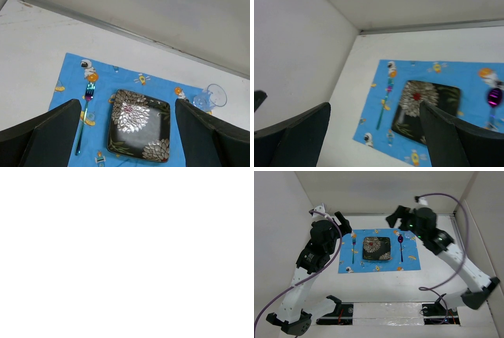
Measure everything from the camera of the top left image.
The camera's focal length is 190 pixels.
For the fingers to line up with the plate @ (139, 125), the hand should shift 2 cm to the right.
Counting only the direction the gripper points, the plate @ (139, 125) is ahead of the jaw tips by 17 cm.
